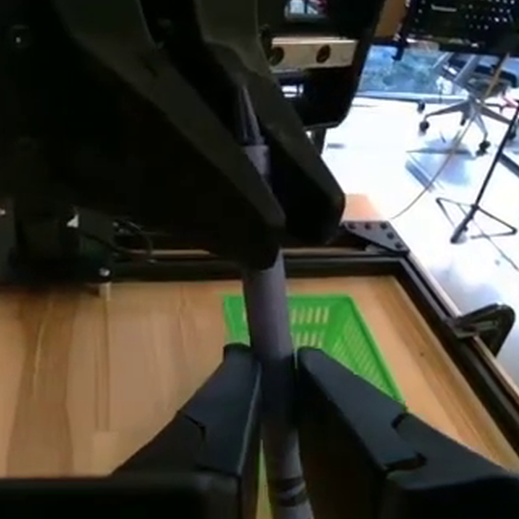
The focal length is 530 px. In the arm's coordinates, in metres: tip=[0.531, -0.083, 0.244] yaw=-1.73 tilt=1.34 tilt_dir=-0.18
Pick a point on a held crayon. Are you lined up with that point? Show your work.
Held crayon: at (268, 333)
Spot straight below the gripper: (284, 366)
Gap right in the image: about -0.005 m
Gap up in the image: about -0.001 m
Image right, in the arm's axes = (cos(yaw), sin(yaw)) = (cos(-1.73), sin(-1.73)) = (-0.159, -0.987)
Image up, in the arm's axes = (-sin(yaw), cos(yaw)) = (0.987, -0.159)
Move = gap right * image right + gap up * image up = -0.005 * (-0.159, -0.987) + (-0.001) * (0.987, -0.159) = (0.000, 0.005) m
New position = tip + move = (0.531, -0.083) + (0.000, 0.005) = (0.531, -0.078) m
Length of the move = sqrt(0.000^2 + 0.005^2) = 0.005 m
Lined up (within 0.02 m)? 0.005 < 0.02, so yes
